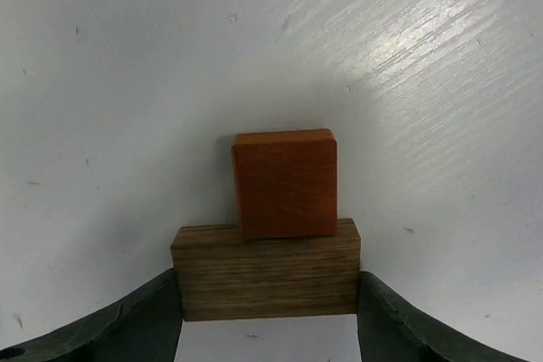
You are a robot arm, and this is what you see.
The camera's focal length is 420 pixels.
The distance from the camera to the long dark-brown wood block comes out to 13.3 cm.
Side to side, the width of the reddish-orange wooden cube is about 2.9 cm.
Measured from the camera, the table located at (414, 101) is 12.5 cm away.
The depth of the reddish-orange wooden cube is 12.2 cm.
